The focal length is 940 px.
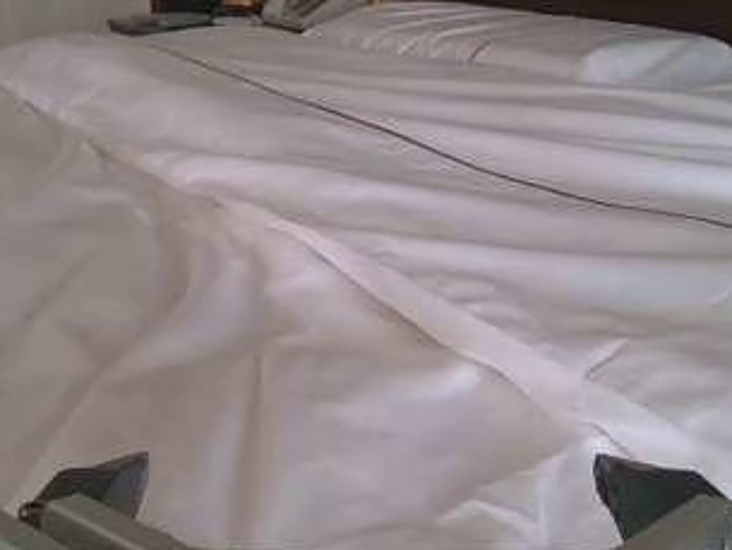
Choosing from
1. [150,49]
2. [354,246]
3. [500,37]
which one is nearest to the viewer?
[354,246]

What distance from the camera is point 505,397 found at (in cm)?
51.2

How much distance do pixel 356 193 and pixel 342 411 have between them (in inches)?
10.46

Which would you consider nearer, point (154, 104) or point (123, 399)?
point (123, 399)

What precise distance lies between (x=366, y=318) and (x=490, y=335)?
13.0 cm

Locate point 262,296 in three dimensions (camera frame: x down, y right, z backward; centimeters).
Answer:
(1.5, -7.2, -65.6)

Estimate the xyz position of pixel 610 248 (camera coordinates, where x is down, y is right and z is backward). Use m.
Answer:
(-0.016, 0.147, -0.573)

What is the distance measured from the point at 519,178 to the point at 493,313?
0.736 feet

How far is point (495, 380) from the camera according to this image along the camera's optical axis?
528 millimetres

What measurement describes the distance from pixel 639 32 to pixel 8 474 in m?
1.26

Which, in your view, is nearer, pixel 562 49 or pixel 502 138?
pixel 502 138

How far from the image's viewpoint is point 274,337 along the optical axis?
0.57 m

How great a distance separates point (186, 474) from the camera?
41.1cm

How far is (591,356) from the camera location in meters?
0.47

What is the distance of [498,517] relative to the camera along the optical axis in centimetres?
41.5

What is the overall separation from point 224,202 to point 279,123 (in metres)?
0.12

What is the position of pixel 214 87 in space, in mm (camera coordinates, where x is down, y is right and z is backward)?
(-201, -163, -1003)

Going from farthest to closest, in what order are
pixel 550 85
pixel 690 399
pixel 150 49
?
pixel 150 49
pixel 550 85
pixel 690 399

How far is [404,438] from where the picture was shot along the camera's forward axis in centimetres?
46.5

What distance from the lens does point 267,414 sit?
1.530 feet

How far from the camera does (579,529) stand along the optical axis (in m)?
0.41

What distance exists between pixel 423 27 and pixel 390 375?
116.6 centimetres
